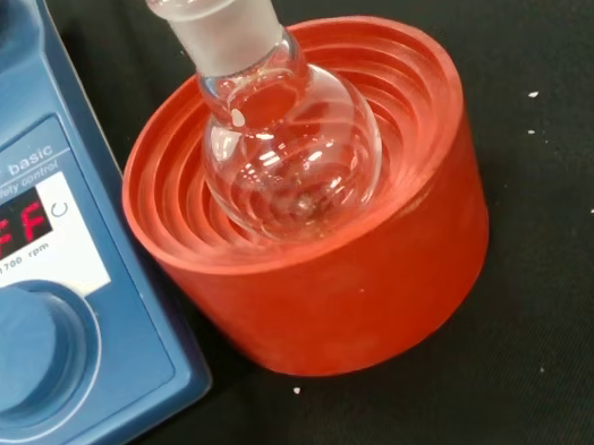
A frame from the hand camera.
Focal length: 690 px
nearest pick (the point at (502, 118), the point at (268, 176)): point at (268, 176)
nearest pick (the point at (279, 62), the point at (105, 103)): point at (279, 62)
distance from camera to the point at (351, 366) (cm): 18.2
measured distance the point at (105, 103) to the point at (502, 118) (cm): 17.6
the point at (265, 121) range from camera (cm): 17.1
camera depth of the point at (19, 436) (cm): 17.1
the point at (351, 366) to the point at (265, 121) dist (cm): 6.8
d(the point at (19, 436), the point at (279, 62)) (cm): 11.1
